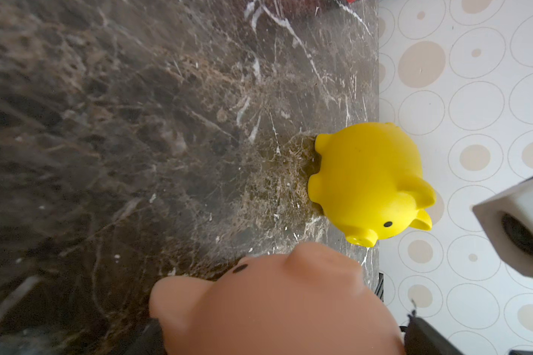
**Question:** For someone opposite the camera, to bring the pink pig at column 283, row 338 closer to the yellow piggy bank at column 372, row 193, should I say move it to your right or left?
**Answer:** left

**Question:** If the camera image were accidentally flipped horizontally twice, which side of the gripper would the yellow piggy bank at column 372, row 193 be on, right or left?
**Answer:** right

**Question:** First claim: the pink pig at column 283, row 338 is closer to the camera than the yellow piggy bank at column 372, row 193. Second claim: the yellow piggy bank at column 372, row 193 is closer to the camera than the pink pig at column 283, row 338. Which should be accepted, the second claim or the first claim?
**Answer:** the first claim

**Question:** Which of the yellow piggy bank at column 372, row 193 or the pink pig at column 283, row 338 could the wrist camera touch with a longer straight move?
**Answer:** the yellow piggy bank

